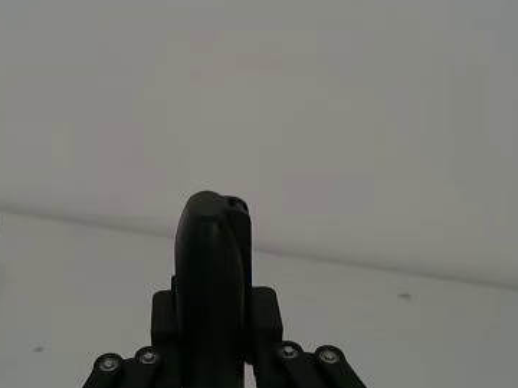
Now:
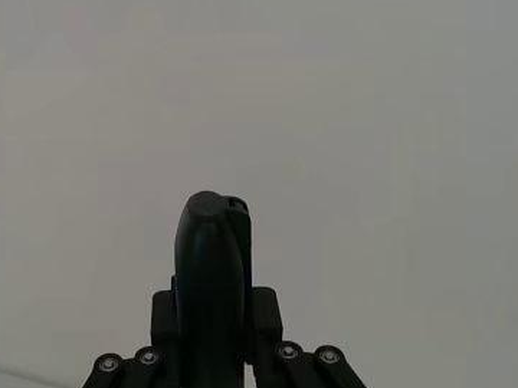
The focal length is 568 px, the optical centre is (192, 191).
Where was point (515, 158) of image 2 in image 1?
out of view
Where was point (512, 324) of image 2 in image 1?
[299, 64]
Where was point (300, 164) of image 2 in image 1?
out of view
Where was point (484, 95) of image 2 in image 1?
out of view
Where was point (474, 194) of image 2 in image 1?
out of view
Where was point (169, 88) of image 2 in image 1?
out of view
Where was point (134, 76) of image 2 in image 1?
out of view
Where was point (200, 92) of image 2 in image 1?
out of view
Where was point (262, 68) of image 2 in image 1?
out of view
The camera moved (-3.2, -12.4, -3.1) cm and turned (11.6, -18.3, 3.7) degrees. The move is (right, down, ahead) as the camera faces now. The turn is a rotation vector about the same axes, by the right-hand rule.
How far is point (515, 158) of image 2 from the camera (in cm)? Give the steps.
In image 1: out of view, so can't triangulate
Depth by eye ≈ 40.4 cm
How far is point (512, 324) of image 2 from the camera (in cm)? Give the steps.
In image 1: (299, 64)
Lens distortion: small
Without the rotation = (299, 64) rotated by (-11.6, 18.3, -3.7) degrees = (495, 161)
Disparity in y = 161 - 324 = -163 px
Pixels from centre = 161 - 191 = -30 px
Depth = (focal length * move down - pixels from centre * move ahead) / disparity = (568 * (-12.4) - (-30) * (-3.1)) / (-163) = (-7043.2 - 93) / (-163) = -7136.2 / (-163) = 43.8 cm
